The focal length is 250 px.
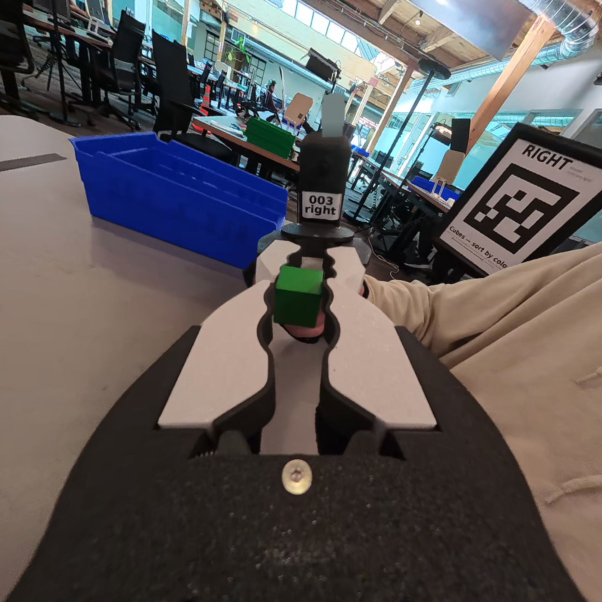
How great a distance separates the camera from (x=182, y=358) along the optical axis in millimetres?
80

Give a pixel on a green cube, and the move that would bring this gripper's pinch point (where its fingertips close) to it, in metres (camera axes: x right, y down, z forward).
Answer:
[298, 299], offset (0.000, 0.009, -0.006)

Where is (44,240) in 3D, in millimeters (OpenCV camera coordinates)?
(-318, -75, 313)

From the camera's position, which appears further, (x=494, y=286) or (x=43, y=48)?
(x=43, y=48)

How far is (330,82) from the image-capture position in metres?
2.255

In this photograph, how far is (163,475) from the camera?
0.049 meters

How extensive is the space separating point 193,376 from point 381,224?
3.439 metres

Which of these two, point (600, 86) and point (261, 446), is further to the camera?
point (600, 86)

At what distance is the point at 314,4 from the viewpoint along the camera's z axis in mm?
4917

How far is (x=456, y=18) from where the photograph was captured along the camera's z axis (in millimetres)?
3033

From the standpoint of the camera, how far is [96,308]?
26.9 cm

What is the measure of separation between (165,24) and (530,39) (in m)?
6.116

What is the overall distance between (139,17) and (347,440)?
764.8cm

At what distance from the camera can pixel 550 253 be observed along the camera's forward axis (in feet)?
1.792

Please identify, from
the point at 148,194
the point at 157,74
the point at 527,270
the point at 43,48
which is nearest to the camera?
the point at 148,194

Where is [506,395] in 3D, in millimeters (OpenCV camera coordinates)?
(270, 125, 332)

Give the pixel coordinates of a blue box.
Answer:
(179,195)

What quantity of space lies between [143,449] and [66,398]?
211 millimetres

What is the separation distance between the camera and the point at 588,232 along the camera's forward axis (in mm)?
2970
